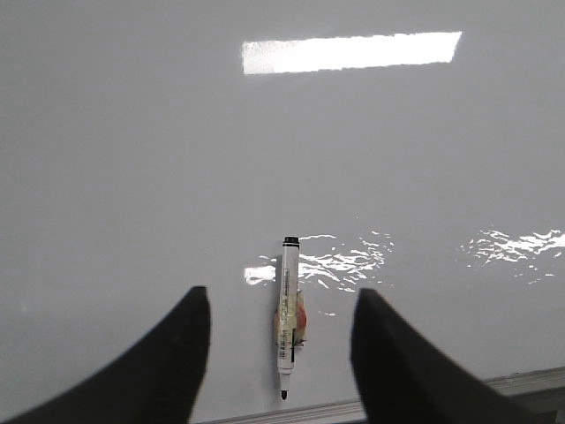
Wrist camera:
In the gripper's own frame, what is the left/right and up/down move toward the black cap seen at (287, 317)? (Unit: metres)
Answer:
0.006 right, then 0.135 down
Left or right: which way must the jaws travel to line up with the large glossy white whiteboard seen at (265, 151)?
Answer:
left
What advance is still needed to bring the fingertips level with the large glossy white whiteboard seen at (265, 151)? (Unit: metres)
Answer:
0.320
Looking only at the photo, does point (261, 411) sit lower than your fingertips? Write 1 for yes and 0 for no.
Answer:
1
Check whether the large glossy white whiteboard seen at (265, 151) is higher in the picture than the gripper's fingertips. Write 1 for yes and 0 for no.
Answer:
1
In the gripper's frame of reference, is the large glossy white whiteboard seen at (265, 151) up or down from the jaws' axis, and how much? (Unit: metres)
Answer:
0.039 down
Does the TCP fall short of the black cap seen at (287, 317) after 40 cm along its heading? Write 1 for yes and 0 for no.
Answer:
0
